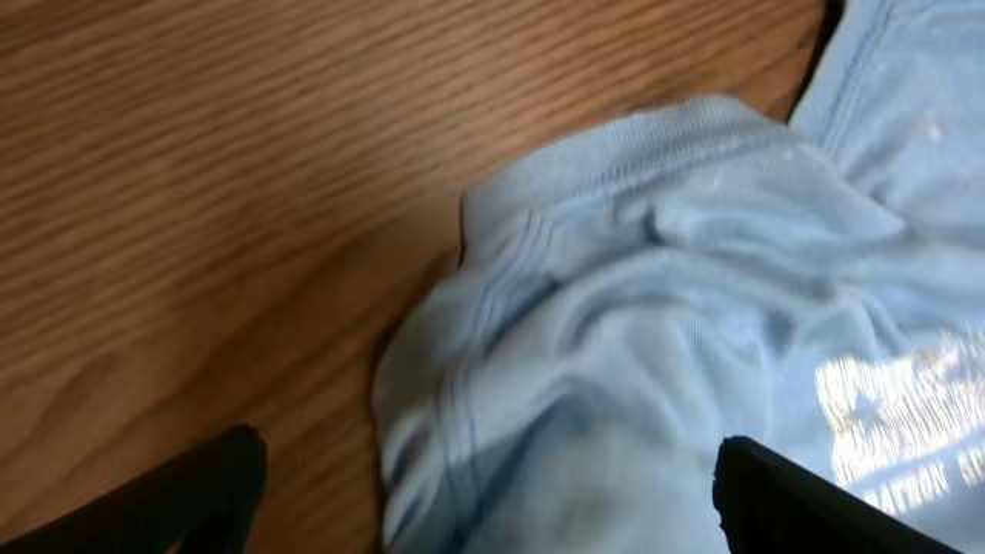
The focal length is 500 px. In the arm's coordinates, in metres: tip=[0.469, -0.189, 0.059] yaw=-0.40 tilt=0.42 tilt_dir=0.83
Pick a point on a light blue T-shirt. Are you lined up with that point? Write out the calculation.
Light blue T-shirt: pixel (716, 287)
Spot straight below the gripper: (461, 371)
Offset right in the picture ≈ 0.087 m
Offset up in the picture ≈ 0.026 m
Picture right, in the arm's axes = (cos(yaw), sin(yaw)) = (cos(-0.40), sin(-0.40)) = (0.921, -0.389)
Picture up, in the arm's axes = (-sin(yaw), cos(yaw)) = (0.389, 0.921)
Move = offset right · picture right + offset up · picture up = 0.087 · (0.921, -0.389) + 0.026 · (0.389, 0.921) = (0.090, -0.010) m
New position = tip + move = (0.469, -0.189) + (0.090, -0.010) = (0.559, -0.199) m
Length of the move = √(0.090² + (-0.010)²) = 0.091 m
Lined up (within 0.02 m)? 0.091 ≥ 0.02, so no
